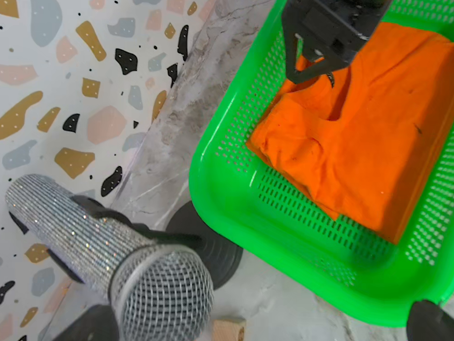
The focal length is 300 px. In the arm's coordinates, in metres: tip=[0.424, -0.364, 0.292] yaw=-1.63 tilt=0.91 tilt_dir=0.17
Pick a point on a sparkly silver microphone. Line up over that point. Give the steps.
Sparkly silver microphone: pixel (127, 262)
Going straight down, the gripper lands at: (325, 294)
Error right in the image ≈ -0.089 m
Error up in the image ≈ 0.018 m
Image right, in the arm's axes = (cos(yaw), sin(yaw)) = (cos(-1.63), sin(-1.63)) = (-0.059, -0.998)
Image up, in the arm's axes = (-sin(yaw), cos(yaw)) = (0.998, -0.059)
Move = error right × image right + error up × image up = -0.089 × (-0.059, -0.998) + 0.018 × (0.998, -0.059) = (0.023, 0.088) m
Target = tip + move = (0.424, -0.364) + (0.023, 0.088) = (0.447, -0.276) m
Length of the move = √(0.023² + 0.088²) = 0.091 m
Lined up before the move (within 0.02 m)? 0.091 ≥ 0.02, so no
